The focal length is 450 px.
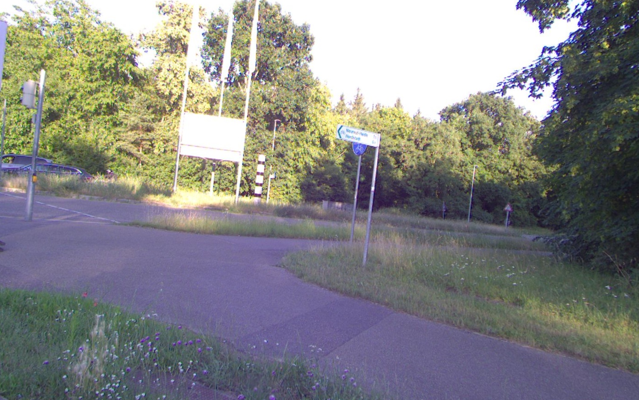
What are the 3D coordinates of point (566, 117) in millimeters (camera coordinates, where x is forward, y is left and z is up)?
(9413, -4939, 1592)

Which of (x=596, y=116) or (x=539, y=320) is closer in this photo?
(x=539, y=320)

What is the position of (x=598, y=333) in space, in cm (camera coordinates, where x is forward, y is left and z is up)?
(595, -351, -163)

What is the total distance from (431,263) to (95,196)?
15357mm

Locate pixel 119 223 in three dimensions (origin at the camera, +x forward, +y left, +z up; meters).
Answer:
(12.66, 5.71, -0.66)

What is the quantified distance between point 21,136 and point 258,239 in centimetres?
3618

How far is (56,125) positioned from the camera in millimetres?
38736

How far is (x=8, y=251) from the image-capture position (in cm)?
696

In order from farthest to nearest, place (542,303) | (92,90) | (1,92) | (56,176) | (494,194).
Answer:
(494,194)
(92,90)
(56,176)
(542,303)
(1,92)

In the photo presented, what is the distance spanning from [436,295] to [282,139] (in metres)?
41.6

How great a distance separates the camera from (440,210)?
6429 cm

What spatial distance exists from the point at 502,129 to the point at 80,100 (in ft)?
195

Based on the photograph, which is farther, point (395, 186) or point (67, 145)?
point (395, 186)

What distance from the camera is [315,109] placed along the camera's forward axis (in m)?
56.5

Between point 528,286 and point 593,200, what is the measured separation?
9.37 ft

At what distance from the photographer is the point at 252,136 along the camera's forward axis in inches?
1935

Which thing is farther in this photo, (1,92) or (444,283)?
(444,283)

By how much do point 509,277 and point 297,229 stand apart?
23.0 feet

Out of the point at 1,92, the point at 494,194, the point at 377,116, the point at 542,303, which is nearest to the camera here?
the point at 1,92

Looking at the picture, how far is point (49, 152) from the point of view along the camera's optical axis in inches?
1493

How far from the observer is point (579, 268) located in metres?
11.8

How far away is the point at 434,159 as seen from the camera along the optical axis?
2562 inches

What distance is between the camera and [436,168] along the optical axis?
2520 inches
